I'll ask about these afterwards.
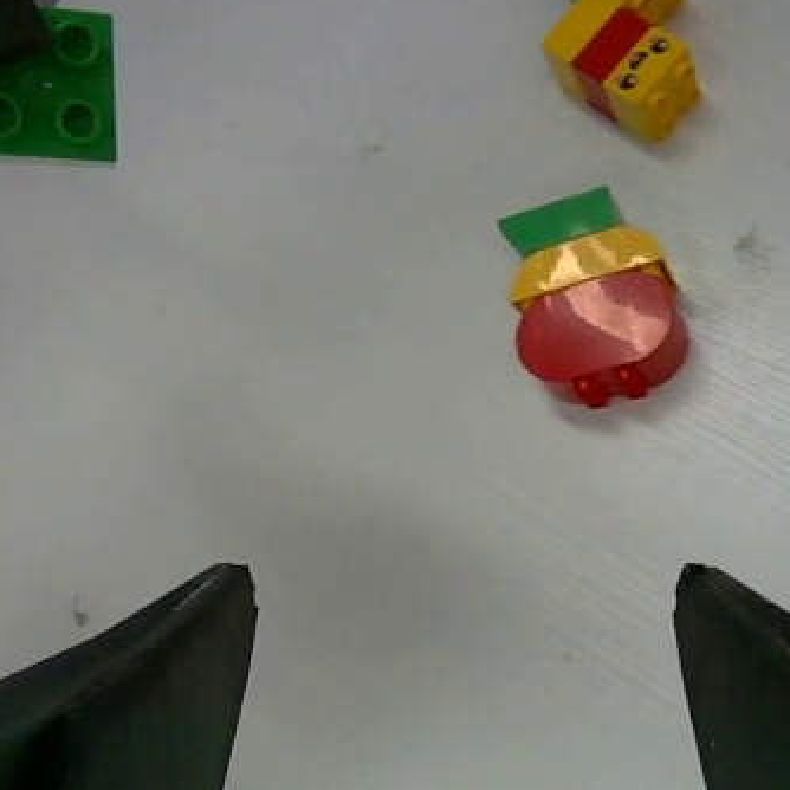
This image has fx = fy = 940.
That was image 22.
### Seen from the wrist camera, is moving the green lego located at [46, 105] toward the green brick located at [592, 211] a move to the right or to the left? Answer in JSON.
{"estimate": "right"}

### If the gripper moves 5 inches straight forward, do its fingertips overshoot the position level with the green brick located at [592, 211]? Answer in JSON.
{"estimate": false}

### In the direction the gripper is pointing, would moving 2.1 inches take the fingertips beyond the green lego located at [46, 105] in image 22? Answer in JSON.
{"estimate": false}

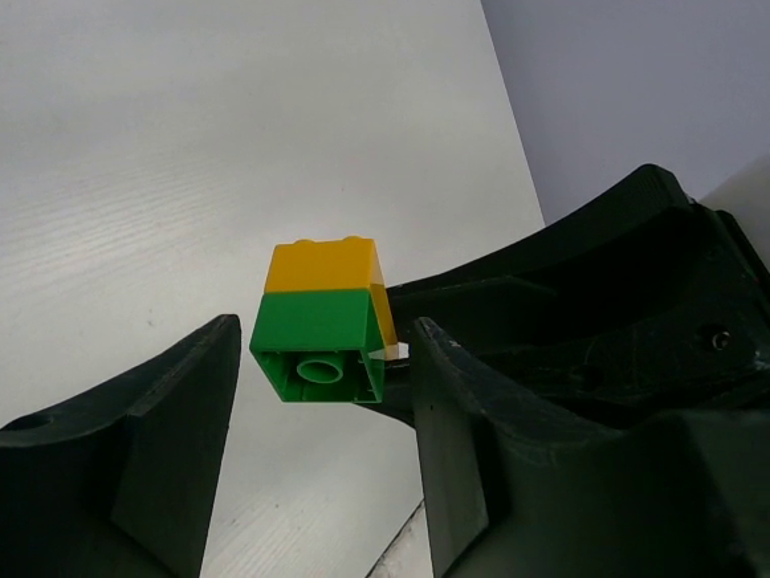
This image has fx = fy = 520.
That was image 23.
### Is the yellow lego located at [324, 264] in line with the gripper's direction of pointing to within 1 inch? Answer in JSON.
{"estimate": true}

